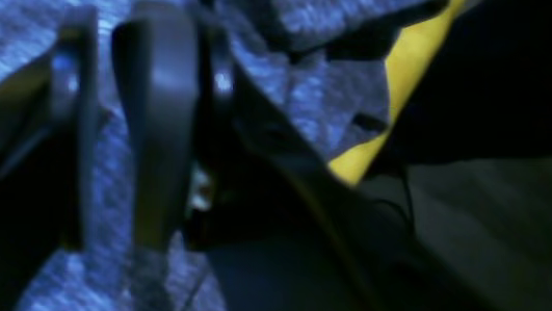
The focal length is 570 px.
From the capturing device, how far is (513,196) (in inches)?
57.70

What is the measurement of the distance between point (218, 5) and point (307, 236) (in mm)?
114

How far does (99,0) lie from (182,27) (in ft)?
0.199

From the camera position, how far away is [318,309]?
0.073m

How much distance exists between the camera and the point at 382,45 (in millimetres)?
208

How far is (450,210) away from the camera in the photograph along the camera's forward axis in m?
1.350

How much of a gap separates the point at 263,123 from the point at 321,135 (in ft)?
0.320

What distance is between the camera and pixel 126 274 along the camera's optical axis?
15.2cm

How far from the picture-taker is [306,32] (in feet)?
0.559

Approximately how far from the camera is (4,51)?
13.0 cm

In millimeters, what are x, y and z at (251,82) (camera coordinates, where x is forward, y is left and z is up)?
(100, 5, 13)

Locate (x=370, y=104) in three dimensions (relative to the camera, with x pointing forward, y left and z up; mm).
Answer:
(205, -31, 18)

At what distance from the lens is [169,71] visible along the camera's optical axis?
0.091 metres

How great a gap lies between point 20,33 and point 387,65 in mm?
137

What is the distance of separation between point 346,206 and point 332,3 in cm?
10.9

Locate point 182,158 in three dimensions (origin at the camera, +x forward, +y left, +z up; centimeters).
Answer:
(9.5, 1.6, -0.1)

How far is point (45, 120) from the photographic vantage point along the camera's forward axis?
0.084 metres
